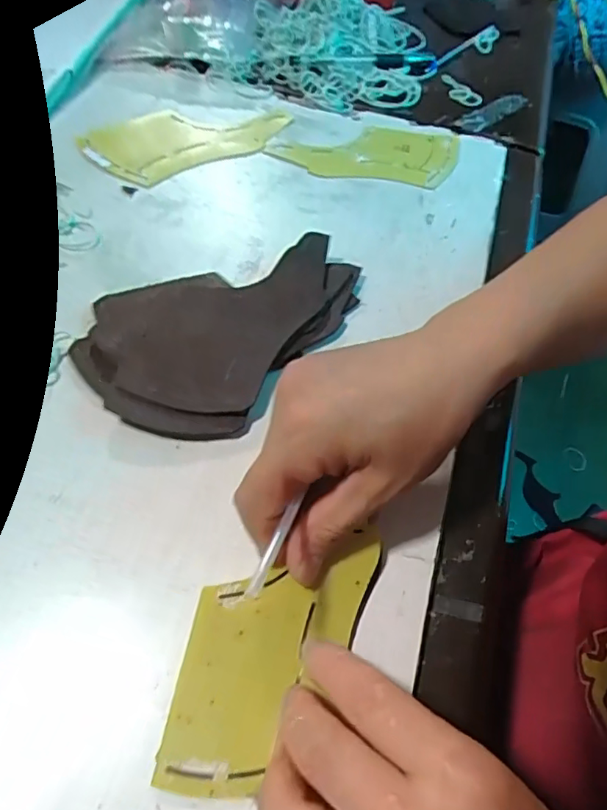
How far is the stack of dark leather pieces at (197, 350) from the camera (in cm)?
31.7
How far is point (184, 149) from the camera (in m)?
0.407
